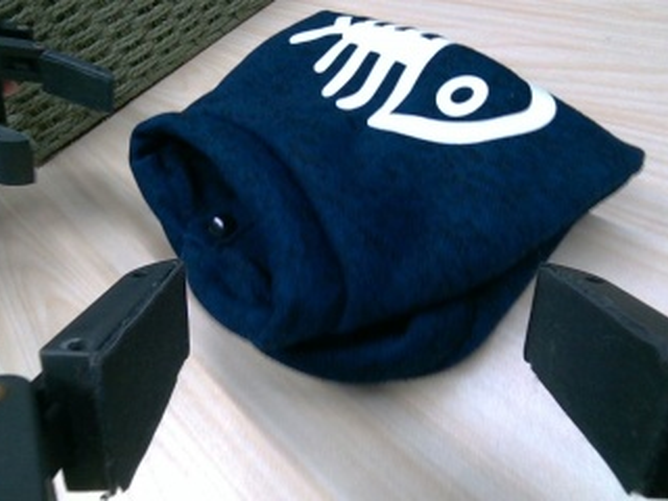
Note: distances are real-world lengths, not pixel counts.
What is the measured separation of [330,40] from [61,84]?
0.499 ft

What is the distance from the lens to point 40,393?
0.061 metres

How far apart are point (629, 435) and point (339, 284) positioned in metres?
0.089

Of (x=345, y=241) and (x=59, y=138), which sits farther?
(x=59, y=138)

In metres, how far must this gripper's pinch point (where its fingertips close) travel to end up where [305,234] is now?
0.044

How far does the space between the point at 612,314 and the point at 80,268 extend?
263 mm

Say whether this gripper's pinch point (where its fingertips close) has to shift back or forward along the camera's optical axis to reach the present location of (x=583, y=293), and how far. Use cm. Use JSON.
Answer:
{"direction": "back", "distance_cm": 3.2}

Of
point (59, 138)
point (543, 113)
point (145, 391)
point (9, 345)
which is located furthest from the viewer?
point (59, 138)

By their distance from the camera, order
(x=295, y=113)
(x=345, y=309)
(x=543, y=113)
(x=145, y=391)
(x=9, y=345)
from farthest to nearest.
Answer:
(x=9, y=345) → (x=295, y=113) → (x=543, y=113) → (x=345, y=309) → (x=145, y=391)

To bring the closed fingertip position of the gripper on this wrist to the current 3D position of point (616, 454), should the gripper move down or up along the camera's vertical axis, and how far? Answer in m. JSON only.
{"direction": "down", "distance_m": 0.026}

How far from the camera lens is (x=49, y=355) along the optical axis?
6.0 cm

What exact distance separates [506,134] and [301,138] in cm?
7.9

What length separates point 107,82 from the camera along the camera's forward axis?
244 mm

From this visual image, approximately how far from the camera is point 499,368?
0.554 feet

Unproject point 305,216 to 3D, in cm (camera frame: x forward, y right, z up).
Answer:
(15.9, -1.0, 1.2)

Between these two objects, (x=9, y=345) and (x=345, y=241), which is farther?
(x=9, y=345)

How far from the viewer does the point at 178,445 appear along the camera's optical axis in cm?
17.8

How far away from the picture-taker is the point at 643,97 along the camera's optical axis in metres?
0.233

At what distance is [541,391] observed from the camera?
0.528 ft

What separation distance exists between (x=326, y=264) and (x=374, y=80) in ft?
0.366

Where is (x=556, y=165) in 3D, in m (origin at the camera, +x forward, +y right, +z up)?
(0.161, 0.077, 0.030)

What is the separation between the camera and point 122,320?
0.069m

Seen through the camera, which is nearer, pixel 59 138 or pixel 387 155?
pixel 387 155

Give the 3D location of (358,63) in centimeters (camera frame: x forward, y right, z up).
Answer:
(22.8, 1.2, 9.4)

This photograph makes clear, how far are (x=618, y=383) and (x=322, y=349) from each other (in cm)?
10.1

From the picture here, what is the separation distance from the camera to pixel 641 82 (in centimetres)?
23.9

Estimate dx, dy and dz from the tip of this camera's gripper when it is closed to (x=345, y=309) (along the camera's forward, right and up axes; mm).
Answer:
(35, 0, -13)
